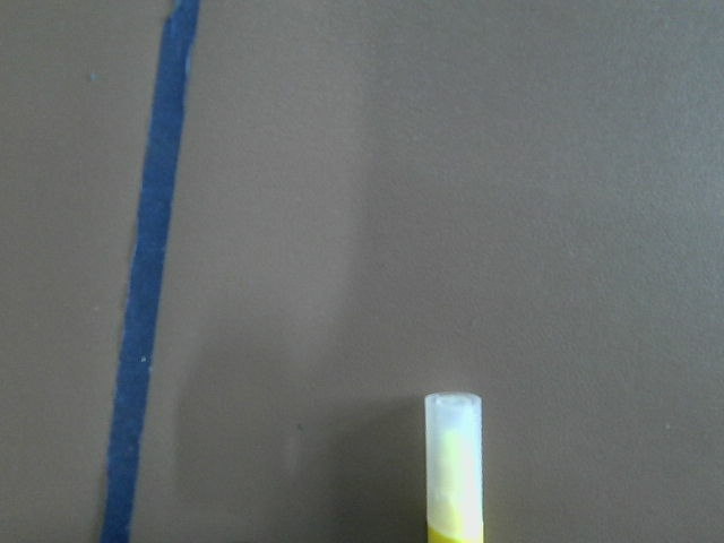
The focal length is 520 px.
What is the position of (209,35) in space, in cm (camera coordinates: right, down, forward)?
(-4.5, -6.9, 15.3)

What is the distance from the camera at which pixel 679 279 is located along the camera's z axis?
15.0 centimetres

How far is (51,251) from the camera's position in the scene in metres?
0.16

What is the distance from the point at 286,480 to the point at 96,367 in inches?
2.63

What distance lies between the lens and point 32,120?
6.15 inches

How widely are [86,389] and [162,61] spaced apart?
101mm

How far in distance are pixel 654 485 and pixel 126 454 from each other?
0.515ft

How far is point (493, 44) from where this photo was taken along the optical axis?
15.0cm

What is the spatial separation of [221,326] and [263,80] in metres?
0.07

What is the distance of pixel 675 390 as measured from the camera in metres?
0.15

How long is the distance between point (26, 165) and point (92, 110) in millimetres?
26

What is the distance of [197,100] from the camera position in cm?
15.4

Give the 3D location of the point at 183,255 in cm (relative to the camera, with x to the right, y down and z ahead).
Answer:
(-5.3, -0.4, 15.6)

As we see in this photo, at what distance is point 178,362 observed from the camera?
6.18 inches

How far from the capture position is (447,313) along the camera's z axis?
0.15m

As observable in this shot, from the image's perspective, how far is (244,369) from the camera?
0.16 meters

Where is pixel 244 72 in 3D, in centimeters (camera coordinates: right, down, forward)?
(-3.5, -5.8, 15.3)
